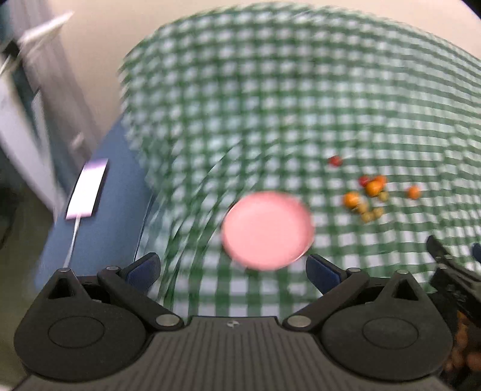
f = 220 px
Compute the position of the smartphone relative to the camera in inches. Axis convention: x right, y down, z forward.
(-12.5, -0.5, 15.9)

